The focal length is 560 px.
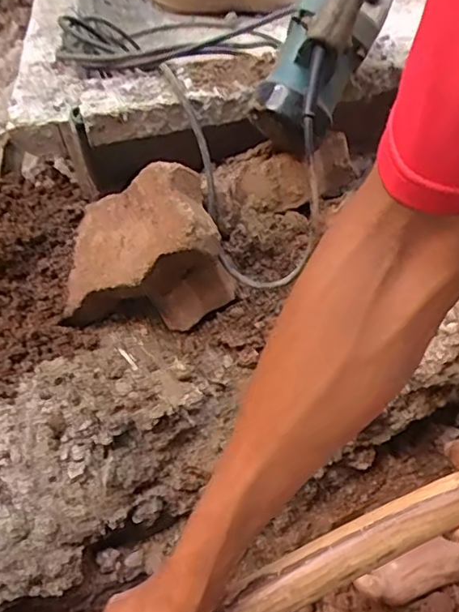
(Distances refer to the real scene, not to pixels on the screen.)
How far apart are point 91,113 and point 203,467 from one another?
0.430m

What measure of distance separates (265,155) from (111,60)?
0.215 m

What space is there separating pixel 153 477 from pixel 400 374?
0.433 meters

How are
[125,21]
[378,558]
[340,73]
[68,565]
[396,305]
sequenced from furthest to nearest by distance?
1. [125,21]
2. [68,565]
3. [340,73]
4. [378,558]
5. [396,305]

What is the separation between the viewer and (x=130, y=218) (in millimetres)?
641

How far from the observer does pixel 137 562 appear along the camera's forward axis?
0.701 metres

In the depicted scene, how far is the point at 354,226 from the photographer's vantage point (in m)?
0.290

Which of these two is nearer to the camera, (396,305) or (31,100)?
(396,305)

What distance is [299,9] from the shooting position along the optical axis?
2.054 ft

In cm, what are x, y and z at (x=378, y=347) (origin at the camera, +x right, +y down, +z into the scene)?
(8.0, 2.2, 29.7)

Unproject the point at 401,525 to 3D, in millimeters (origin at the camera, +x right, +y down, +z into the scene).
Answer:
(115, 147, 362)

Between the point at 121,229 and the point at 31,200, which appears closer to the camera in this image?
the point at 121,229

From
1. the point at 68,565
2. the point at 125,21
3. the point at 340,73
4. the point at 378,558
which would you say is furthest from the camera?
the point at 125,21

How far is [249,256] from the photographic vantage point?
2.280ft

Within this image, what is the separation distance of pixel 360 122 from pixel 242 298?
0.280 metres

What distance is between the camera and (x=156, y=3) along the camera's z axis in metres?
1.452

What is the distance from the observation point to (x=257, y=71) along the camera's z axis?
69.7cm

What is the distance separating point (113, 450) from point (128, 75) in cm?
43.7

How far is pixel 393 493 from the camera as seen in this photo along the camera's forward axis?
2.285 ft

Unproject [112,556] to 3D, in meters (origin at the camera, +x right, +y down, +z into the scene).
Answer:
(-0.148, 0.317, 0.695)

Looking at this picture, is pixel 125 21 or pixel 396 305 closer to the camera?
pixel 396 305

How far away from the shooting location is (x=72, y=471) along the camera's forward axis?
2.116ft

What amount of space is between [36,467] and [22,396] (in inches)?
3.29
